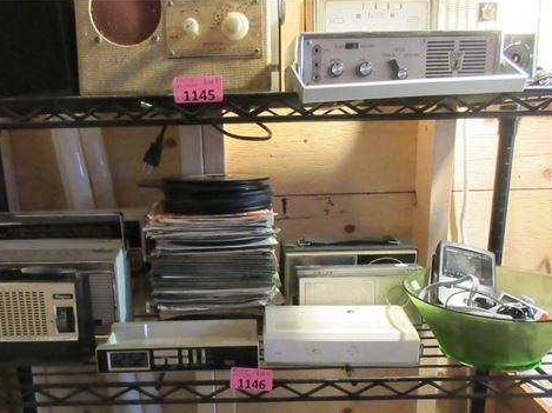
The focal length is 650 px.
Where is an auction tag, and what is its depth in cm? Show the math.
Location: (198, 90)
Edges: (173, 90), (224, 90)
Apparent span = 224 - 173 = 51 px
Real span ≈ 7.5 cm
Depth = focal length · real span / apparent span = 650 · 7.5 / 51 = 95.6 cm
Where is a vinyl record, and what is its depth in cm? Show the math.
Location: (215, 194)
Edges: (165, 194), (272, 193)
Apparent span = √((272 - 165)² + (194 - 193)²) = 107 px
Real span ≈ 17.7 cm
Depth = focal length · real span / apparent span = 650 · 17.7 / 107 = 107.5 cm
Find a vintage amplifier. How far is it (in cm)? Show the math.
Location: (401, 66)
Edges: (286, 71), (521, 71)
Apparent span = 521 - 286 = 235 px
Real span ≈ 34.5 cm
Depth = focal length · real span / apparent span = 650 · 34.5 / 235 = 95.4 cm
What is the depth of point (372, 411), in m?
1.425
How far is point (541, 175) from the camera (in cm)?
130.7
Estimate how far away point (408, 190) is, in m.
1.316
